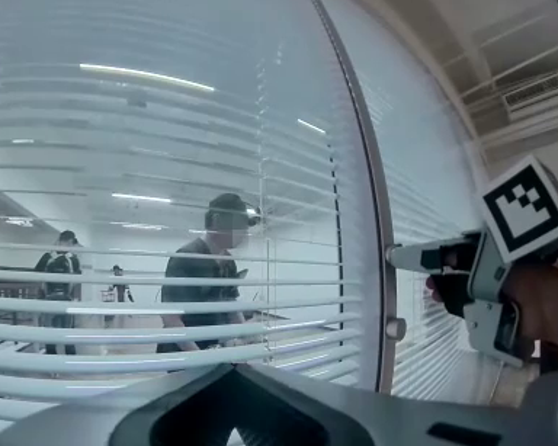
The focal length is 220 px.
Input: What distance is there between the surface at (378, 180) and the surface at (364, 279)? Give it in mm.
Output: 149
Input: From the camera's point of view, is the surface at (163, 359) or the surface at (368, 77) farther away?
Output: surface at (368, 77)
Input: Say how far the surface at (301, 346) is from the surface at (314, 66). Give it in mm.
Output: 415
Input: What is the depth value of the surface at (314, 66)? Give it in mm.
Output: 345
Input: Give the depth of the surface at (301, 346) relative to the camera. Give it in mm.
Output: 209
